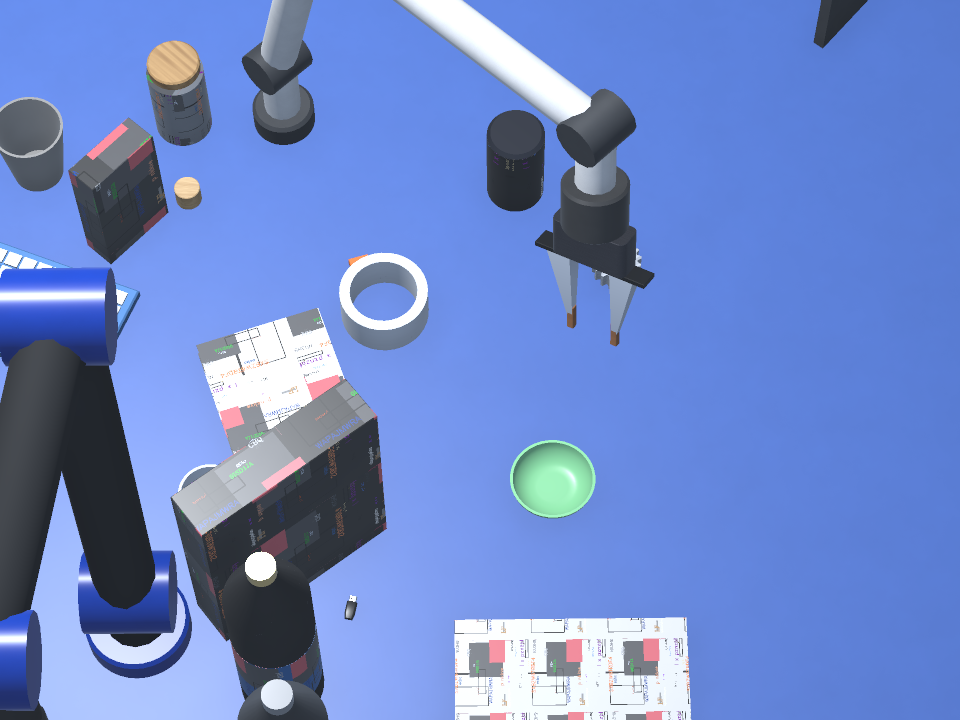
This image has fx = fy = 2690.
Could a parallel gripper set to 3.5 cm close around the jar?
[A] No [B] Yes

[A]

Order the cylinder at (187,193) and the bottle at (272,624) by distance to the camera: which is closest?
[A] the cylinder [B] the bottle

[B]

